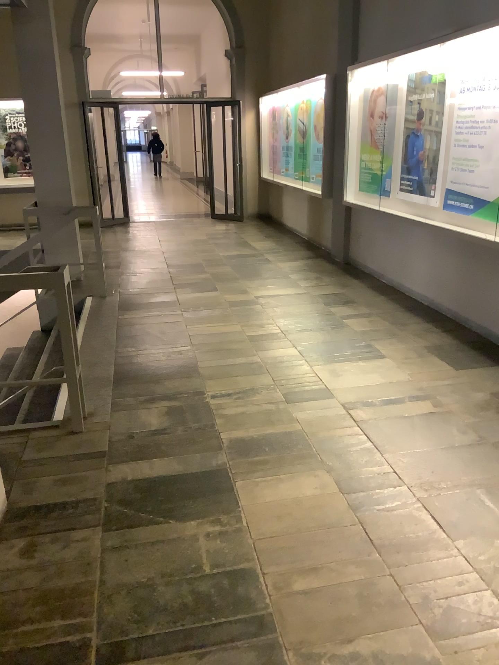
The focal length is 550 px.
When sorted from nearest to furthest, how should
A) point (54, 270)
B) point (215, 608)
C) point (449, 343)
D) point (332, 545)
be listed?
1. point (215, 608)
2. point (332, 545)
3. point (54, 270)
4. point (449, 343)

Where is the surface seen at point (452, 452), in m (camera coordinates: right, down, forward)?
(1.01, 0.63, 2.74)

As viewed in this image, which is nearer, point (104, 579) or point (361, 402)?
point (104, 579)

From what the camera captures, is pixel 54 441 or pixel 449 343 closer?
pixel 54 441

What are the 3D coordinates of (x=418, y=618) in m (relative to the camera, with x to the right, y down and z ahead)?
(0.56, 0.96, 1.81)

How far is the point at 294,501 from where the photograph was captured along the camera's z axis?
2404mm

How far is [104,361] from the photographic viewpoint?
399cm

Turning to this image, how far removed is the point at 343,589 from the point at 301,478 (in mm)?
681

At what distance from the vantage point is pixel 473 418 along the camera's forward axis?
308cm

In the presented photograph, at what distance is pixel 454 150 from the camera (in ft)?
14.3

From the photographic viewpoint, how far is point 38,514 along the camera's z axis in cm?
234

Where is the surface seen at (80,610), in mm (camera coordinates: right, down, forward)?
(-567, 964, 1867)

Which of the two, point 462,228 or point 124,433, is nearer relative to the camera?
point 124,433

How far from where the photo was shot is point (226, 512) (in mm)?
2348

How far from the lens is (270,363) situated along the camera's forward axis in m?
3.89

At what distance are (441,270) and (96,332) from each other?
2.94 m

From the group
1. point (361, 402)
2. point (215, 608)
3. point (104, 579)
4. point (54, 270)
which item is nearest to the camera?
point (215, 608)

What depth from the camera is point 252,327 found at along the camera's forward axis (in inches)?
181

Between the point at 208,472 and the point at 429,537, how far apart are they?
1.02 metres

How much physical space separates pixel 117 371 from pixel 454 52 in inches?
136

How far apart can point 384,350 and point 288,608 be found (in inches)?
97.7

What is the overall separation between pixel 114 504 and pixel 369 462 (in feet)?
3.95

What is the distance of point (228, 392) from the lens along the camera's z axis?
3473 mm
